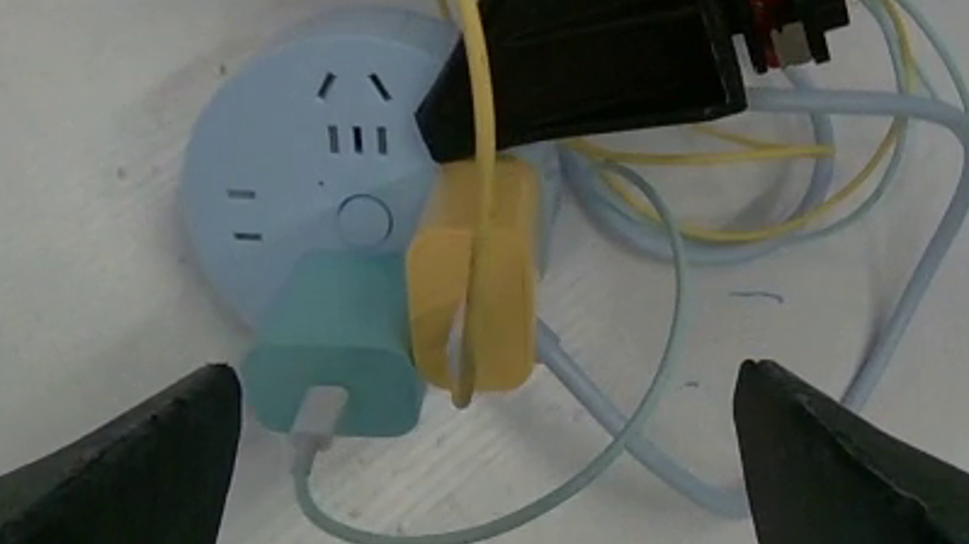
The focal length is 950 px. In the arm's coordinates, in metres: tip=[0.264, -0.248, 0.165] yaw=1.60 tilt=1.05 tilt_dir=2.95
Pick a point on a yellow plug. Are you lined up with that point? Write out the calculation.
Yellow plug: pixel (474, 297)
Going straight down, the gripper lands at: (383, 377)
Error right in the image ≈ 0.014 m
Error up in the image ≈ 0.017 m
Image right, in the arm's axes = (cos(yaw), sin(yaw)) = (cos(1.60), sin(1.60)) = (-0.029, 1.000)
Image up, in the arm's axes = (-sin(yaw), cos(yaw)) = (-1.000, -0.029)
Move = error right * image right + error up * image up = 0.014 * (-0.029, 1.000) + 0.017 * (-1.000, -0.029) = (-0.017, 0.014) m
Goal = tip + move = (0.264, -0.248) + (-0.017, 0.014) = (0.247, -0.234) m
Distance to move = sqrt((-0.017)^2 + 0.014^2) = 0.022 m
Lined up (within 0.02 m)? 0.022 >= 0.02, so no
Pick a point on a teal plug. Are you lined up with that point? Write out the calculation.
Teal plug: pixel (336, 343)
Going straight down, the gripper lands at: (383, 377)
Error right in the image ≈ -0.011 m
Error up in the image ≈ 0.007 m
Image right, in the arm's axes = (cos(yaw), sin(yaw)) = (cos(1.60), sin(1.60)) = (-0.029, 1.000)
Image up, in the arm's axes = (-sin(yaw), cos(yaw)) = (-1.000, -0.029)
Move = error right * image right + error up * image up = -0.011 * (-0.029, 1.000) + 0.007 * (-1.000, -0.029) = (-0.007, -0.011) m
Goal = tip + move = (0.264, -0.248) + (-0.007, -0.011) = (0.257, -0.259) m
Distance to move = sqrt((-0.007)^2 + (-0.011)^2) = 0.013 m
Lined up (within 0.02 m)? 0.013 < 0.02, so yes
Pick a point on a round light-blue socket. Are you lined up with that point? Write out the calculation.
Round light-blue socket: pixel (321, 176)
Going straight down, the gripper lands at: (383, 377)
Error right in the image ≈ -0.013 m
Error up in the image ≈ 0.050 m
Image right, in the arm's axes = (cos(yaw), sin(yaw)) = (cos(1.60), sin(1.60)) = (-0.029, 1.000)
Image up, in the arm's axes = (-sin(yaw), cos(yaw)) = (-1.000, -0.029)
Move = error right * image right + error up * image up = -0.013 * (-0.029, 1.000) + 0.050 * (-1.000, -0.029) = (-0.050, -0.014) m
Goal = tip + move = (0.264, -0.248) + (-0.050, -0.014) = (0.214, -0.262) m
Distance to move = sqrt((-0.050)^2 + (-0.014)^2) = 0.052 m
Lined up (within 0.02 m)? 0.052 >= 0.02, so no
